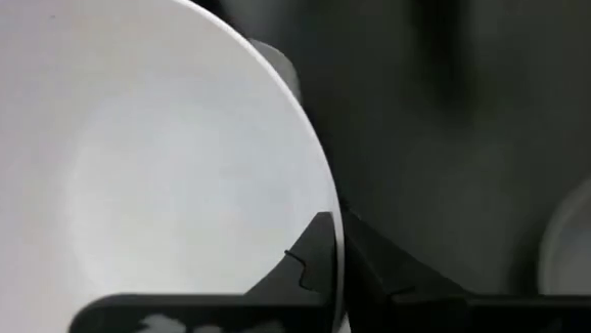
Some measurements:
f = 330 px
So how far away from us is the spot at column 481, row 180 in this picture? Roughly 26 cm from the viewpoint.
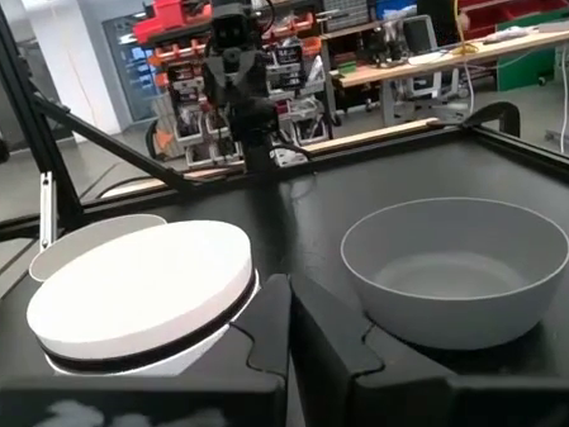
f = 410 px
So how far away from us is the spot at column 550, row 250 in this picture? Roughly 31 cm from the viewpoint.
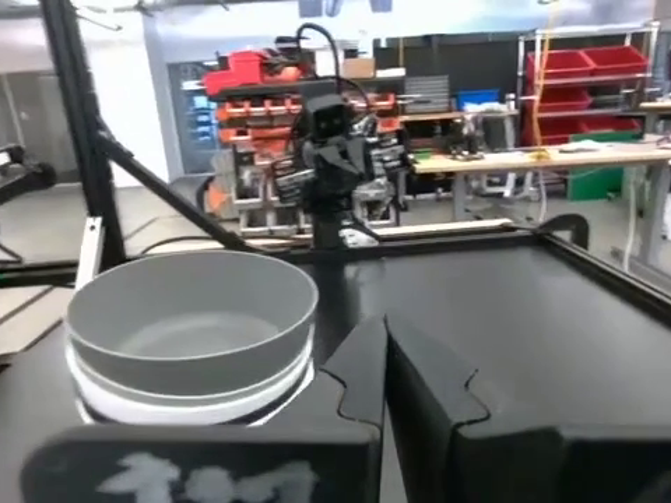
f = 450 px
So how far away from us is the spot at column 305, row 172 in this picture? Roughly 60 cm from the viewpoint.
